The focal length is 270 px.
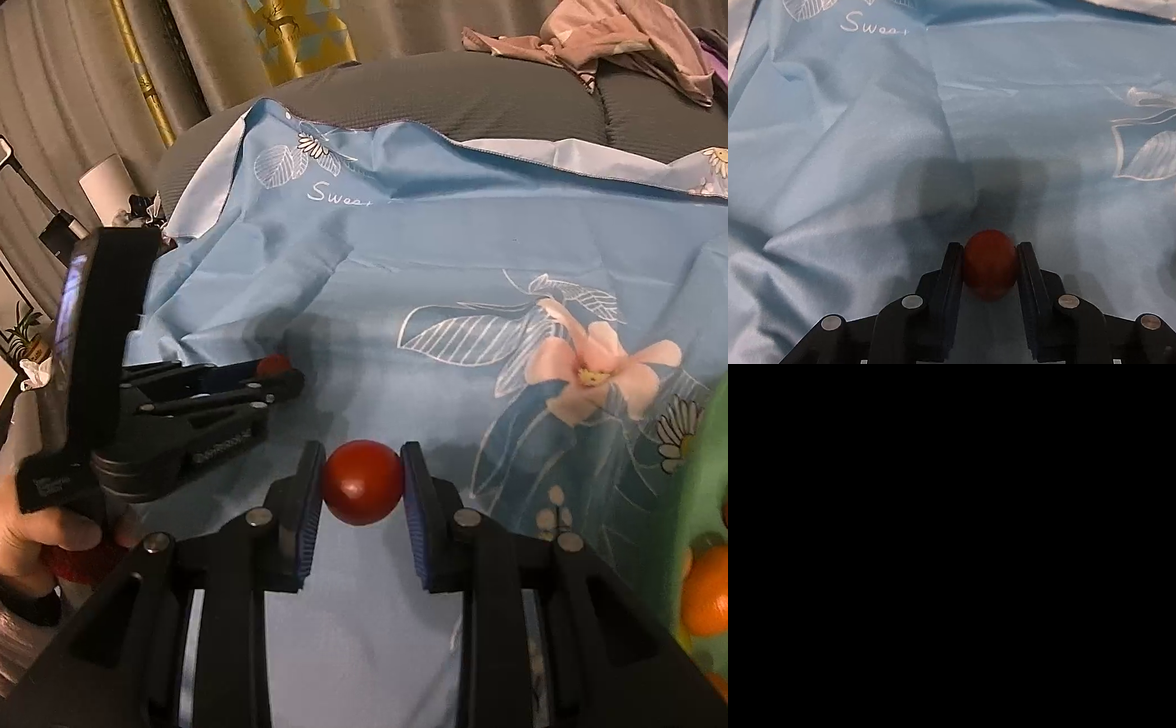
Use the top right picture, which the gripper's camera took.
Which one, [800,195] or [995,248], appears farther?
[800,195]

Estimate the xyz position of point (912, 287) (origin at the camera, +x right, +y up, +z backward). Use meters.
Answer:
(-0.020, -0.051, -0.126)

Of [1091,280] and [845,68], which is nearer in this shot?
[1091,280]

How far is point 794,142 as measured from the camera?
0.18 m

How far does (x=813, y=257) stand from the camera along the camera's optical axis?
11.7 centimetres

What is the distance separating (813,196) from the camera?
0.13 m

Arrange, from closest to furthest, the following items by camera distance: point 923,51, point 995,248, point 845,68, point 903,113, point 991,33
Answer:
point 995,248
point 903,113
point 845,68
point 923,51
point 991,33

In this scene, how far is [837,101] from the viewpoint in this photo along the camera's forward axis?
0.20 m

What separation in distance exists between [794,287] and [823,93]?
6.10 inches

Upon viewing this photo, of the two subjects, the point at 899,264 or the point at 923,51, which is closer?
the point at 899,264

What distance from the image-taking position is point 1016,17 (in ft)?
1.03

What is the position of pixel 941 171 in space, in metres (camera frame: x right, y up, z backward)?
(-0.005, 0.005, -0.129)

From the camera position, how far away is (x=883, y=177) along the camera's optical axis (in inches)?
5.14

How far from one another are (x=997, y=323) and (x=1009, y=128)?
11.0 cm

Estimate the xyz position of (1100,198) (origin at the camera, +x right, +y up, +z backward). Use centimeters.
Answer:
(7.9, -0.9, -13.1)

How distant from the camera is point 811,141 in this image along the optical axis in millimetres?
180

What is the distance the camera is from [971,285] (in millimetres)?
108

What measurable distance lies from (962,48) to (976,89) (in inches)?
3.26

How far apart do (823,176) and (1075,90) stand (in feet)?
0.66

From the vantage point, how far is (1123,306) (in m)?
0.11

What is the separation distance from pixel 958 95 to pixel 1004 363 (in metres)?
0.18

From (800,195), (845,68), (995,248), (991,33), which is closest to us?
(995,248)
